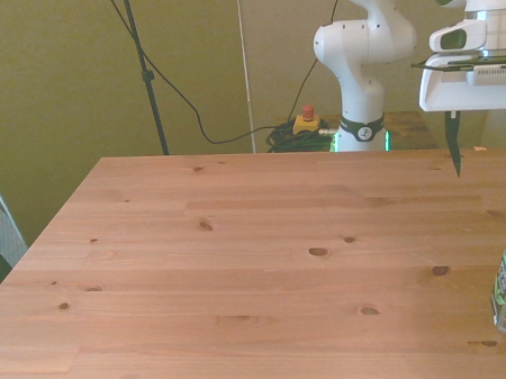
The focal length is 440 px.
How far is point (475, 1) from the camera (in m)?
0.539
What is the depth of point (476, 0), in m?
0.537
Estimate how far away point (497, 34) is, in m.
0.529
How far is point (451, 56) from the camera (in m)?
0.565
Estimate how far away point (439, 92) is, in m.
0.594
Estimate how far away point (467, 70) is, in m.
0.577
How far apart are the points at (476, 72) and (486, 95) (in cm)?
3.2
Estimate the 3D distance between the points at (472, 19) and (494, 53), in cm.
4.9
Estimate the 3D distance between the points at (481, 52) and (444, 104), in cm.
7.7
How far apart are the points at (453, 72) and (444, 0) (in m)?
0.106
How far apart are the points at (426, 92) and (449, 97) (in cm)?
3.0
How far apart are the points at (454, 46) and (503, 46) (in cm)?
5.5
